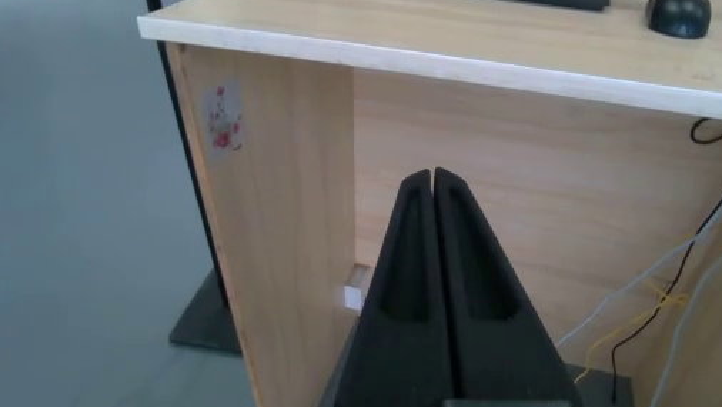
Prompt: Which object, point (47,263) or point (99,127), has more distance to the camera?
A. point (47,263) B. point (99,127)
Response: B

Prompt: Which object, point (450,49) or point (46,94), has more distance to the camera?
A. point (450,49) B. point (46,94)
Response: B

Prompt: Which object, point (116,116) or point (167,34), has more distance to the camera?
A. point (167,34) B. point (116,116)
Response: B

Prompt: I'm wondering how far point (116,116) is from point (46,94).
A. 17 cm B. 28 cm C. 46 cm D. 10 cm
Response: C

Prompt: Tell me the distance between the camera and point (474,97).
A. 143 cm B. 86 cm
Response: B

